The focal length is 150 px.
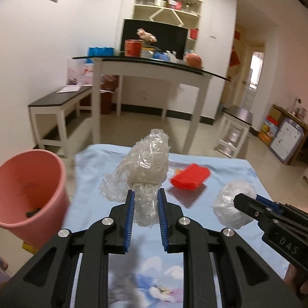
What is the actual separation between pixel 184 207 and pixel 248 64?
12.248 ft

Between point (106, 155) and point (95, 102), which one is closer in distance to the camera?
point (106, 155)

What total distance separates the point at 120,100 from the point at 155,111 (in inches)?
20.55

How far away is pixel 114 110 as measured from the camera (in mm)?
1908

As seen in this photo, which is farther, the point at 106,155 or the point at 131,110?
the point at 131,110

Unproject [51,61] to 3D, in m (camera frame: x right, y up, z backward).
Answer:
(-0.872, 0.813, -0.823)

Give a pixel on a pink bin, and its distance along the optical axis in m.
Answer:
(24, 192), 0.288 m

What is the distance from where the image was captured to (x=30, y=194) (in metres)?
0.308

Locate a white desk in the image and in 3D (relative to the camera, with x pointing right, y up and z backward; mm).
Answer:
(152, 71), at (-2, 427, -670)

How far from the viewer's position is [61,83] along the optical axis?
1.123m

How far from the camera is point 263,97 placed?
6.524 feet

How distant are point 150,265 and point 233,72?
3.796m

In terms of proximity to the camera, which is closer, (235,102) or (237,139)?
(237,139)

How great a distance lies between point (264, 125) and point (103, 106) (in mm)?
2761

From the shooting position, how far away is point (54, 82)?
0.998 metres

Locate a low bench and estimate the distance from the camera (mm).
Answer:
(60, 104), 769 mm

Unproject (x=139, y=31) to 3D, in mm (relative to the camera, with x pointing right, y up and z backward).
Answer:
(-120, 1192, -1041)

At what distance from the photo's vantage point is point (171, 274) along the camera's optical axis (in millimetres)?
167

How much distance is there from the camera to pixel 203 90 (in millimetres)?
738

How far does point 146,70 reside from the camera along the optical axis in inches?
26.04
